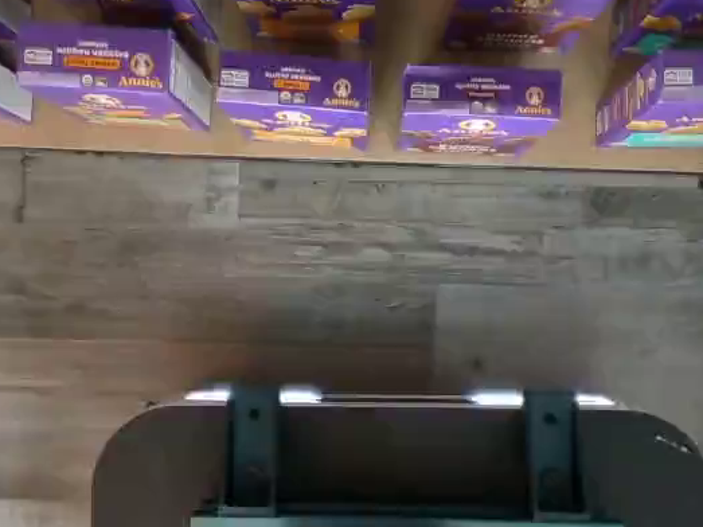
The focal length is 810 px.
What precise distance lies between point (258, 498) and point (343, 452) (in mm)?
84

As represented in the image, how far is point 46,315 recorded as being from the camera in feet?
3.320

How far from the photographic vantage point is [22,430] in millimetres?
1009

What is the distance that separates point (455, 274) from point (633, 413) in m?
0.368

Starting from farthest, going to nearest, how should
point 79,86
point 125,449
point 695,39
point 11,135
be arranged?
point 11,135, point 695,39, point 79,86, point 125,449

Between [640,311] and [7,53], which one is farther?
[640,311]

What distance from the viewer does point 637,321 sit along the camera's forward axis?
0.998m

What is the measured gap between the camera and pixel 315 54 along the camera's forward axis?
3.097 feet

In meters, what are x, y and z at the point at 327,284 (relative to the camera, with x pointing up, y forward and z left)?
(-0.026, 1.005, 0.030)

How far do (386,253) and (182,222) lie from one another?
0.845 ft

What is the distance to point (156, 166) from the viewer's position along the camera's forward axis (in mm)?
1011

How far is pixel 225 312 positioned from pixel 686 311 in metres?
0.566

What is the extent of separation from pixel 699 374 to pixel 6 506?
87.0 centimetres

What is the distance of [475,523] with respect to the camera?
1.946ft

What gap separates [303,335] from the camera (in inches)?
39.55

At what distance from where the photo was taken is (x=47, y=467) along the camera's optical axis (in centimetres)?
100.7

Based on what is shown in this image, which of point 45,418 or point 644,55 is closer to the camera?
point 644,55

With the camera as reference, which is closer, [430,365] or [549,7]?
[549,7]

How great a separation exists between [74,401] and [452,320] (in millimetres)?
482

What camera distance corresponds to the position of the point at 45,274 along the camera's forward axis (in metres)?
1.013

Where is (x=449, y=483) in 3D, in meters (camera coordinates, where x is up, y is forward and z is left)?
(-0.182, 0.670, -0.081)

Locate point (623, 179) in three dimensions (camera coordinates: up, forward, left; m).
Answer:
(0.102, 0.999, -0.331)

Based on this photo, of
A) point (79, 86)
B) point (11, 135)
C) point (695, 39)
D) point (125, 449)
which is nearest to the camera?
point (125, 449)
